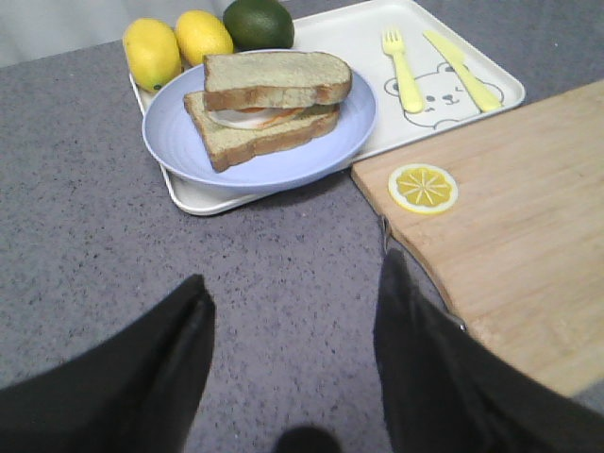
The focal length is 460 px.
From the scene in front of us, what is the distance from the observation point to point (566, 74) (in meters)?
0.525

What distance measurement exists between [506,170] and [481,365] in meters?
0.366

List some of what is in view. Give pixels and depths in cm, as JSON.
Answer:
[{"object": "white tray", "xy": [360, 38], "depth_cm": 58.9}, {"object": "bare bread slice", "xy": [277, 79], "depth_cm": 42.1}, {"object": "round pale blue plate", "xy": [179, 142], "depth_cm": 46.0}, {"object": "lime", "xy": [258, 20], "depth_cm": 52.3}, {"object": "egg-bearing slice", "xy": [256, 142], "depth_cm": 42.5}, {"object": "yellow fork", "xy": [405, 71], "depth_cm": 52.1}]

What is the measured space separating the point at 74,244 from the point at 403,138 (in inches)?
12.58

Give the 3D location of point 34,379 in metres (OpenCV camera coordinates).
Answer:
(-0.041, 0.026, 0.071)

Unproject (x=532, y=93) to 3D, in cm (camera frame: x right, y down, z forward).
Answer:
(24.9, -12.1, 50.5)

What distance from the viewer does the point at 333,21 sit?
2.029ft

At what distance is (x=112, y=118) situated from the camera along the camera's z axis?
1.675 ft

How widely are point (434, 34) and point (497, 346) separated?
41.2 cm

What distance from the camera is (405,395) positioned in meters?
0.099

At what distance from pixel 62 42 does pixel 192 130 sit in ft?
0.874

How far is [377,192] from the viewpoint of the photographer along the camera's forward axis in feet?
1.304

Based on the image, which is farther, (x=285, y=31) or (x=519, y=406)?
(x=285, y=31)

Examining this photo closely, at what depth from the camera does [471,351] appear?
8.3cm

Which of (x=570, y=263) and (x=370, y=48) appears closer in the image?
(x=570, y=263)

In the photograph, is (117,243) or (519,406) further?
(117,243)

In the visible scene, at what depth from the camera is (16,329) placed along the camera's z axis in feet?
1.140

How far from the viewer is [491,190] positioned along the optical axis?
0.395 meters
